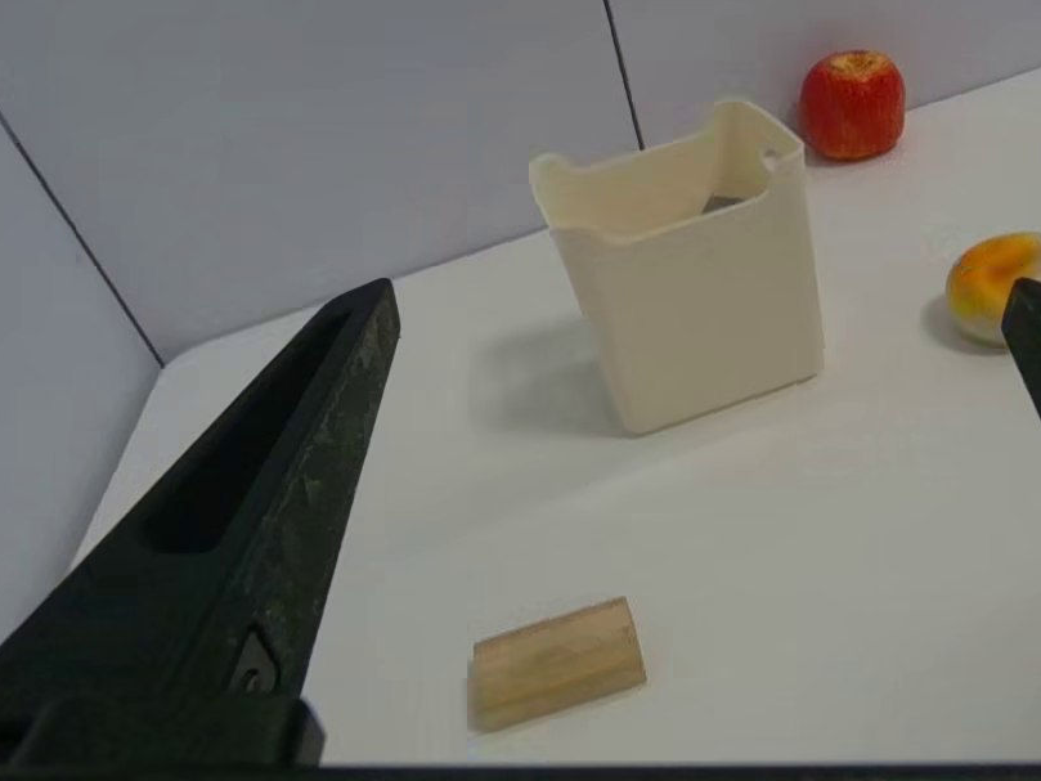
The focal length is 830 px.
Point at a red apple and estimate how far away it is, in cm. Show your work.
Location: (852, 103)
Opposite edges: (851, 50), (851, 161)
Size in the image = 161 - 50 = 111 px
Real size ≈ 8.1 cm
Depth = focal length * real size / size in the image = 830 * 8.1 / 111 = 60.6 cm
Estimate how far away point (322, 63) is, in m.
0.562
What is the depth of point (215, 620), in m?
0.069
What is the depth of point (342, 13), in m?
0.549
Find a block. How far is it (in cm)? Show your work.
Location: (565, 660)
Opposite edges: (470, 690), (637, 639)
Size in the image = sqrt((637 - 470)^2 + (690 - 639)^2) = 175 px
Real size ≈ 6.5 cm
Depth = focal length * real size / size in the image = 830 * 6.5 / 175 = 30.8 cm
